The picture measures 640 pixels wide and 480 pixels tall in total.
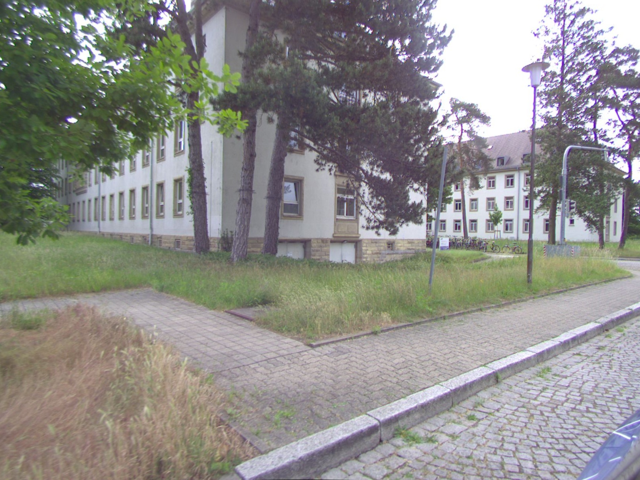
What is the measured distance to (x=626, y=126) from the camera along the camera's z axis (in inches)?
1324

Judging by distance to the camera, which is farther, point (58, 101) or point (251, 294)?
point (251, 294)

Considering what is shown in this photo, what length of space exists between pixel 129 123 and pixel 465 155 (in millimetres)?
62616

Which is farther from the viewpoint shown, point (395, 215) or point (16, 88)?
point (395, 215)

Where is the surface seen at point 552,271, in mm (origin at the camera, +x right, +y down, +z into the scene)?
(7262, 954, 12698)

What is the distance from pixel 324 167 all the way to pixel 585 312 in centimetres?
1659

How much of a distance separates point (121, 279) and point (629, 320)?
10.5 m

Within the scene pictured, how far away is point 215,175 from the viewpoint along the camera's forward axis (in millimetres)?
18871

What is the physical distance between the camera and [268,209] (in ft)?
51.6

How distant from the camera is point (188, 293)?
7.82 metres

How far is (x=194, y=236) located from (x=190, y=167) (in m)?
2.46

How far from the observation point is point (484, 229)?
222 ft

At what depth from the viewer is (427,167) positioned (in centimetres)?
1228

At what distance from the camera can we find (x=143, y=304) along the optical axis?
7.15 metres

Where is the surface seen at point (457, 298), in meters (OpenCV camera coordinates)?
(2.59, 1.07, 7.65)

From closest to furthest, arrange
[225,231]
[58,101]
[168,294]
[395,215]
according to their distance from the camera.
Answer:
[58,101] → [168,294] → [395,215] → [225,231]

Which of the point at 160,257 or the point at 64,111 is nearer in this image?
the point at 64,111

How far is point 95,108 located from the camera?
328cm

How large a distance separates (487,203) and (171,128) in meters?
70.1

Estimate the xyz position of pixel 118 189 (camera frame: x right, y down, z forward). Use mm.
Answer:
(-16385, -3990, 31649)

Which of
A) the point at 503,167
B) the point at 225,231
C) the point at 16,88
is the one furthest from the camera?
the point at 503,167

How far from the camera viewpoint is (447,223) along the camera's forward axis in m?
72.6

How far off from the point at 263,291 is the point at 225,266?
5.54m
